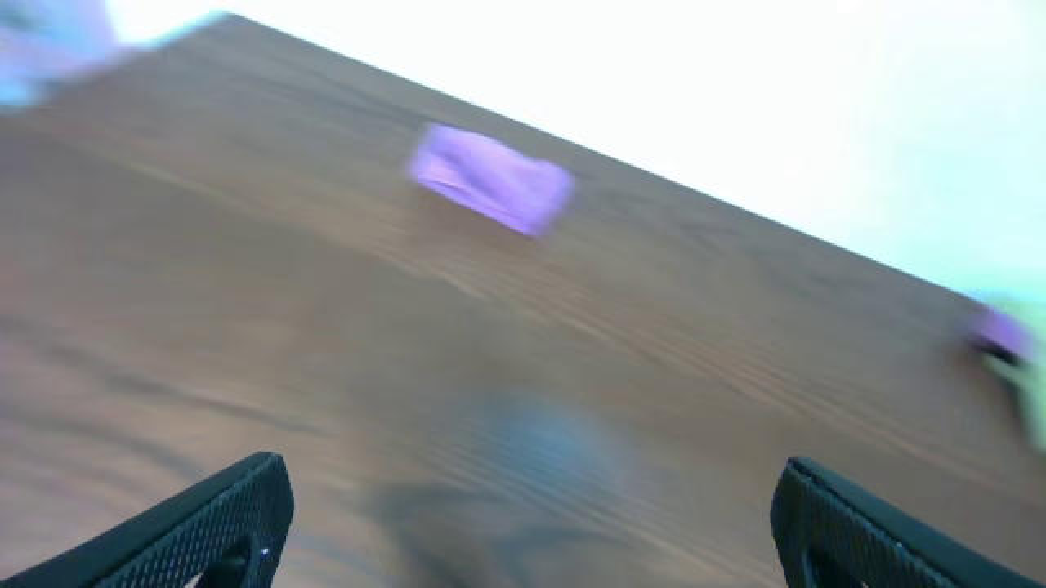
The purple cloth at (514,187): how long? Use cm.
17.5

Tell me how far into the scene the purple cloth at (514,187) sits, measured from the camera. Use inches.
23.6

